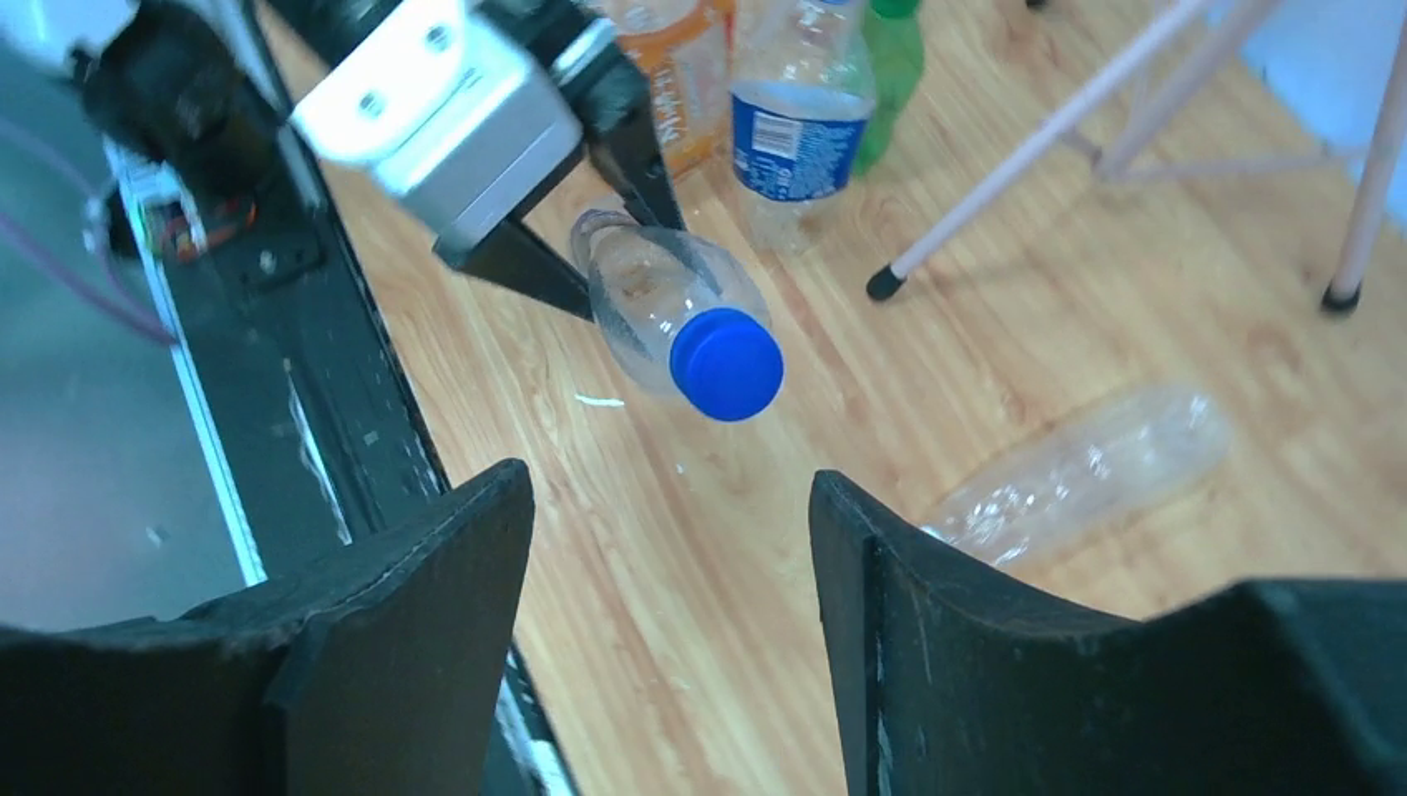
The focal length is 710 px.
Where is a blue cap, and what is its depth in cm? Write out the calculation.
Location: (725, 355)
Edges: (685, 322), (767, 405)
Apparent size = √((767 - 685)² + (405 - 322)²) = 117 px
Actual size ≈ 3.3 cm
Depth = focal length · actual size / apparent size = 710 · 3.3 / 117 = 20.0 cm
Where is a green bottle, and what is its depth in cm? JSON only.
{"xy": [891, 32], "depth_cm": 41.9}
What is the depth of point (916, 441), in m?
0.474
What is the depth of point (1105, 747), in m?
0.046
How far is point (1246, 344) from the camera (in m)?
0.498
